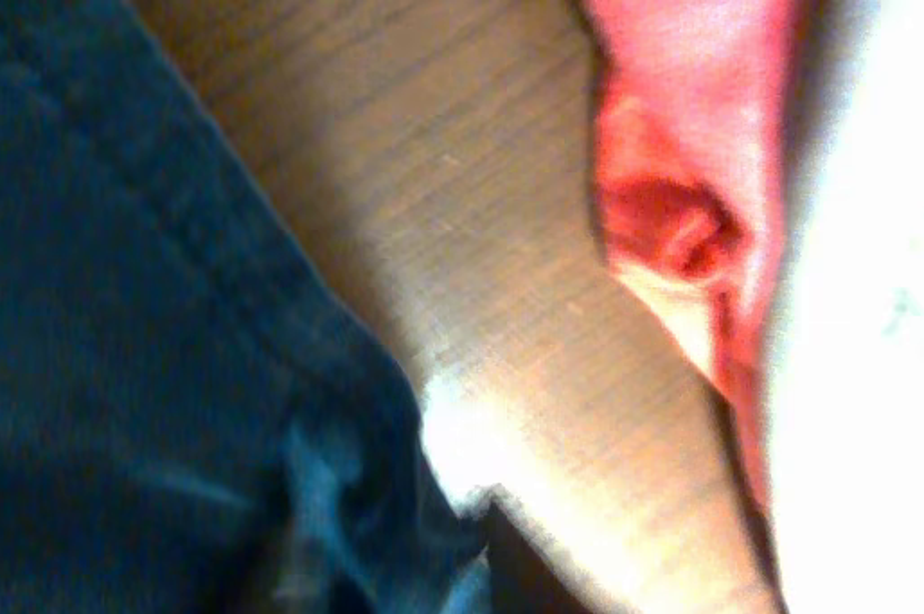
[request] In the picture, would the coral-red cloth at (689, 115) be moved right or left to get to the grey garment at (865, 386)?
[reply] right
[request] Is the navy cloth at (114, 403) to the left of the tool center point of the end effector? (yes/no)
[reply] Yes
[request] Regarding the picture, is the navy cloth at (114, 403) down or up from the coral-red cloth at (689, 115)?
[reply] down
